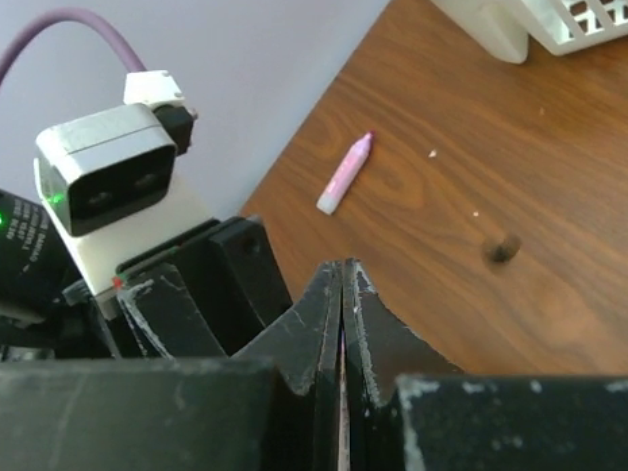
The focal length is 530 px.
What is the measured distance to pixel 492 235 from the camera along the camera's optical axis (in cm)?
42.9

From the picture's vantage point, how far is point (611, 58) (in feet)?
1.325

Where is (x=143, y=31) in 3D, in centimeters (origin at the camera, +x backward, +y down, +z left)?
(-58.5, -22.5, 18.7)

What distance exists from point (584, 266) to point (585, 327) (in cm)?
4.3

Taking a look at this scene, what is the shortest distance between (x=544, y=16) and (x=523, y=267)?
0.640ft

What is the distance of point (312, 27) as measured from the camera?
659 millimetres

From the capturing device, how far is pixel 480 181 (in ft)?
1.492

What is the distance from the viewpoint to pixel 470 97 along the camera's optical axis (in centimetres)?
49.6

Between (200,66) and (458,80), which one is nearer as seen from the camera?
(458,80)

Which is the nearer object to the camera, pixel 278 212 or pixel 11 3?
pixel 11 3

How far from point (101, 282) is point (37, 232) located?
0.067 m

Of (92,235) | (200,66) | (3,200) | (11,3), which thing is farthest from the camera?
(200,66)

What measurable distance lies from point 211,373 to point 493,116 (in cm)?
48.0

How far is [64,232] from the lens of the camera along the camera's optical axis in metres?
0.211

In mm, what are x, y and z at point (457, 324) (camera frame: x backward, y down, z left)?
(-424, 71, -115)

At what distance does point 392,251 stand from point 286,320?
407 millimetres

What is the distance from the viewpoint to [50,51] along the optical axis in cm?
55.8

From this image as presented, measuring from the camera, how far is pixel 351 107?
62.5 centimetres

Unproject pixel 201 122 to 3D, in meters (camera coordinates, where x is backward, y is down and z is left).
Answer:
(-0.666, -0.142, 0.139)

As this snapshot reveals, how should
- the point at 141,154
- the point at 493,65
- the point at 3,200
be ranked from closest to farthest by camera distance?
the point at 141,154
the point at 3,200
the point at 493,65

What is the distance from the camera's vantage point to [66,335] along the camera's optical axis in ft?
0.944

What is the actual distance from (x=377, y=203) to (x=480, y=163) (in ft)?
0.382

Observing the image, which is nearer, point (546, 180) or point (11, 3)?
point (546, 180)
